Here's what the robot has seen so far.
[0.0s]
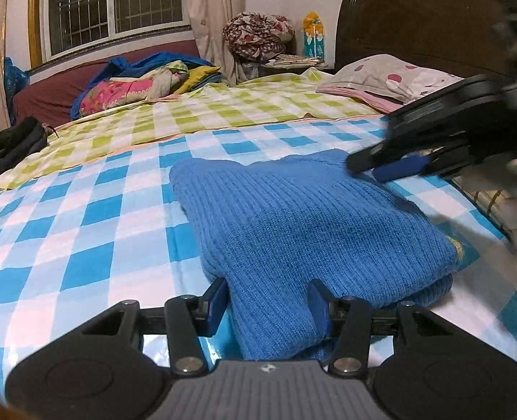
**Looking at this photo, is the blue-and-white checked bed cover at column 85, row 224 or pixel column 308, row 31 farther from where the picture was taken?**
In this photo, of the blue-and-white checked bed cover at column 85, row 224 and pixel column 308, row 31, the more distant one is pixel column 308, row 31.

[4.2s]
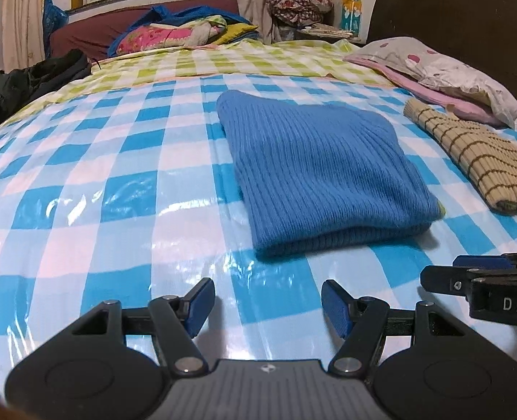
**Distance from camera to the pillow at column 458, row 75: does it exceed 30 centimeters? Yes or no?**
yes

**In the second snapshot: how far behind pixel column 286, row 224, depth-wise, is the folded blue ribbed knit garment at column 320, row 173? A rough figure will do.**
The range offset of the folded blue ribbed knit garment at column 320, row 173 beyond pixel column 286, row 224 is 3 centimeters.

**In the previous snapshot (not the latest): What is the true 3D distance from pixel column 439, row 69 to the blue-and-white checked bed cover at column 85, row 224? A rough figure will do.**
The blue-and-white checked bed cover at column 85, row 224 lies at a distance from pixel column 439, row 69 of about 121 centimeters.

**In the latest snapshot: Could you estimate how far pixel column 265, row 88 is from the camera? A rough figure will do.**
In camera coordinates, pixel column 265, row 88 has a depth of 53 centimeters.

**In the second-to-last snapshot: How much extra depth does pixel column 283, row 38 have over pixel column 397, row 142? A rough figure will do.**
Along the depth axis, pixel column 283, row 38 lies beyond pixel column 397, row 142 by 151 centimeters.

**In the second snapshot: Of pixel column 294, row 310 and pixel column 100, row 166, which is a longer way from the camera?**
As for pixel column 294, row 310 and pixel column 100, row 166, the farther away is pixel column 100, row 166.

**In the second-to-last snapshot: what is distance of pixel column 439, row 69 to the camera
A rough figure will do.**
From where the picture was taken, pixel column 439, row 69 is about 79 centimeters away.

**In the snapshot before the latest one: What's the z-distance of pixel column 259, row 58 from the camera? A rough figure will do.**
The distance between the camera and pixel column 259, row 58 comes out to 171 centimeters.

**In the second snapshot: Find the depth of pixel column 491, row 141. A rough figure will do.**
From the look of it, pixel column 491, row 141 is 32 centimeters from the camera.

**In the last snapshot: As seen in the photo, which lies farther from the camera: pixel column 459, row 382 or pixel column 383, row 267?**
Ranking pixel column 459, row 382 and pixel column 383, row 267 by depth, the farther comes out as pixel column 383, row 267.

